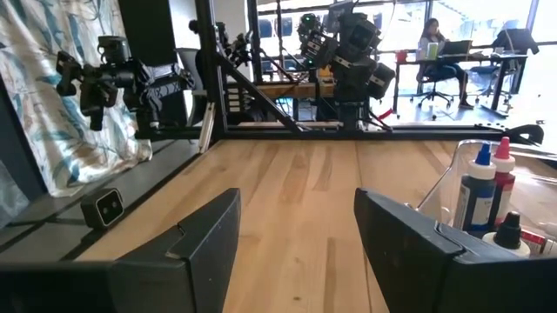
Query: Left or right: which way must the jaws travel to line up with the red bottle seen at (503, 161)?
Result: right
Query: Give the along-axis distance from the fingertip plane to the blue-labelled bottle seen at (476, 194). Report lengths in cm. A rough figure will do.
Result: 20 centimeters
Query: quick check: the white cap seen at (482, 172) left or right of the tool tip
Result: right
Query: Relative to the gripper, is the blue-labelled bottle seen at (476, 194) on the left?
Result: no
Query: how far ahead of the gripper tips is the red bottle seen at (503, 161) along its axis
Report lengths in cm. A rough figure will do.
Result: 21 centimeters
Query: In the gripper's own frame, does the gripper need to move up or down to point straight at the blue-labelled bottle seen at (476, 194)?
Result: down
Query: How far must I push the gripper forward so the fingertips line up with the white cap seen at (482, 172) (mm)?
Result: 200 millimeters
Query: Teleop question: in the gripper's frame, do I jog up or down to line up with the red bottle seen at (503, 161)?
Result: down
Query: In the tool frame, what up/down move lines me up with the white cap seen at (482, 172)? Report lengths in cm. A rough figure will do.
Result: down: 8 centimeters
